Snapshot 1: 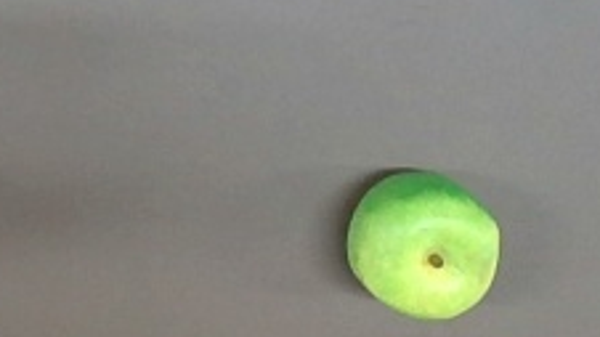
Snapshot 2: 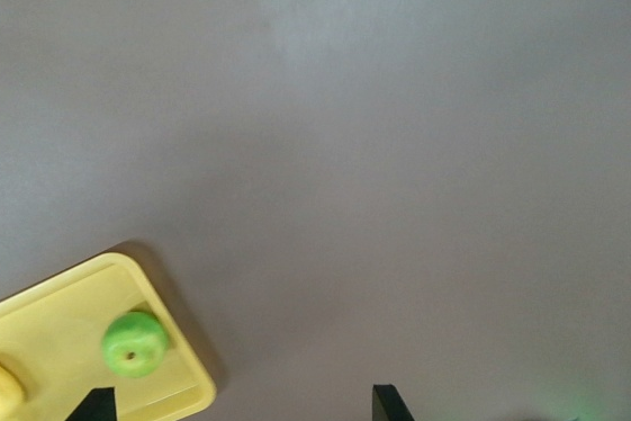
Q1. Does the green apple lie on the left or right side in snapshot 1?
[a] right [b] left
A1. a

